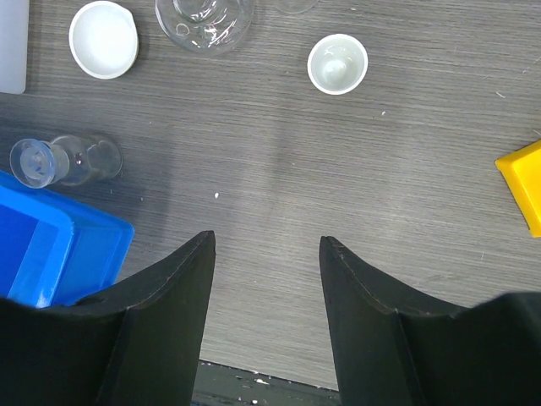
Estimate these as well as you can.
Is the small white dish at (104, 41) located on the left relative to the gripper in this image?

yep

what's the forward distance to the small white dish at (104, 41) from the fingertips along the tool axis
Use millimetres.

221 mm

